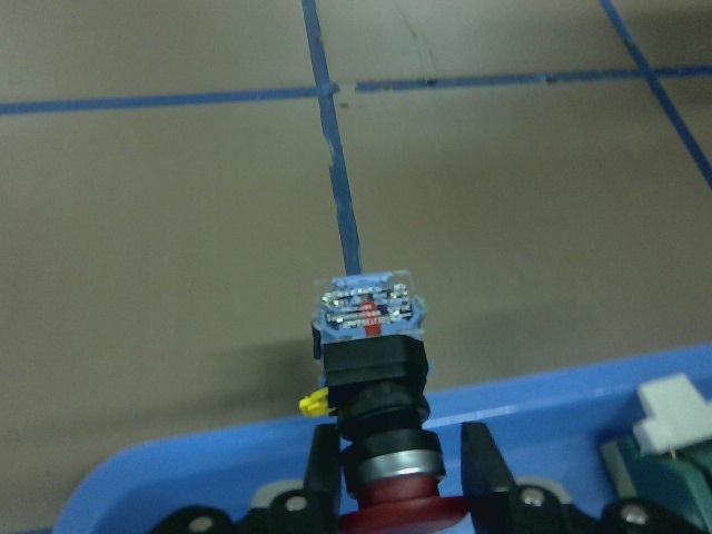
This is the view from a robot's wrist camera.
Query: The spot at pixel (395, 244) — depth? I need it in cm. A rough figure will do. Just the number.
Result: 31
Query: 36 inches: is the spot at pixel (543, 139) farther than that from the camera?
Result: No.
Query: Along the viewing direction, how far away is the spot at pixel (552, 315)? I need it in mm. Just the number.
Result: 299
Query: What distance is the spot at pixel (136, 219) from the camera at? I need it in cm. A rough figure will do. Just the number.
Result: 31
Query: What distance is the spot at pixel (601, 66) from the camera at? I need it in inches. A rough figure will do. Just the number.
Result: 17
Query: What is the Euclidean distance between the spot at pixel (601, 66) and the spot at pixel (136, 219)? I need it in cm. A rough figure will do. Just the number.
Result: 38
